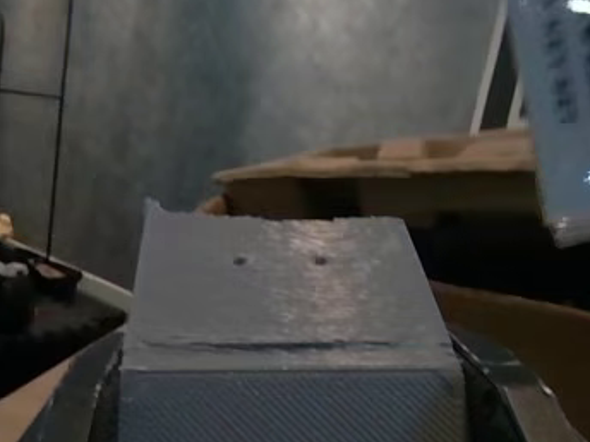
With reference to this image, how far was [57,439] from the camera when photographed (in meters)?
0.073

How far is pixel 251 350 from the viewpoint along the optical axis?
8.9 cm

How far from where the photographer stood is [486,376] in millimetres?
85

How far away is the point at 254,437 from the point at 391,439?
1.7 centimetres

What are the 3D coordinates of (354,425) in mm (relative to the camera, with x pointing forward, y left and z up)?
(85, -7, -25)

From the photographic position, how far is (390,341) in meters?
0.092

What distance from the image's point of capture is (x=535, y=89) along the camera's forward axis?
23.8 cm

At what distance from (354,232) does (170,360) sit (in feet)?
0.151

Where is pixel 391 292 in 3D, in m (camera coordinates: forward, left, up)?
(0.103, -0.014, -0.010)

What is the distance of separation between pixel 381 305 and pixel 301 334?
0.013m

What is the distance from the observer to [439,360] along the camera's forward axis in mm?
89

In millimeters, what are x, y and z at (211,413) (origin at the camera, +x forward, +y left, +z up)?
(84, 10, -24)

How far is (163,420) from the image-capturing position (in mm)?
83

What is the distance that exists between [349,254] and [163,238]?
0.031m

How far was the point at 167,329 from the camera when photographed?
0.092m

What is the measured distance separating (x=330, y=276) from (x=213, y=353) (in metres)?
0.026

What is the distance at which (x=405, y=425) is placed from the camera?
86mm
